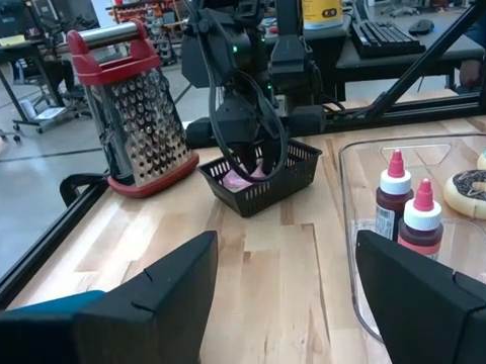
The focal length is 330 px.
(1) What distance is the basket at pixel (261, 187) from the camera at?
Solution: About 0.441 metres
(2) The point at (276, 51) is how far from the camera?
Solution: About 0.593 metres
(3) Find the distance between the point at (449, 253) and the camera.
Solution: About 0.335 metres
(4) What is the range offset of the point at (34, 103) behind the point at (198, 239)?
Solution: About 3.903 metres
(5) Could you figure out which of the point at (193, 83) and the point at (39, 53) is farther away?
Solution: The point at (39, 53)
